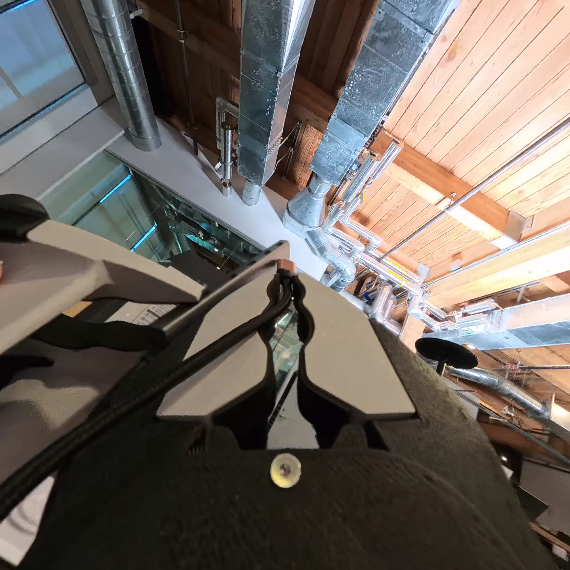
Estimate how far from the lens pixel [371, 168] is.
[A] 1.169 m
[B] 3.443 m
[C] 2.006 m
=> C
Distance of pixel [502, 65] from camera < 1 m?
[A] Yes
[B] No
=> B
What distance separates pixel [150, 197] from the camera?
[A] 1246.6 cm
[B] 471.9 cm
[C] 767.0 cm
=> B
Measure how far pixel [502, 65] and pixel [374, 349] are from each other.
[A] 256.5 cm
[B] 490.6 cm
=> A
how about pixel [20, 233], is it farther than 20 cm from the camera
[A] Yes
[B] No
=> B
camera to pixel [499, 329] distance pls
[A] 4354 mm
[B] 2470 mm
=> B
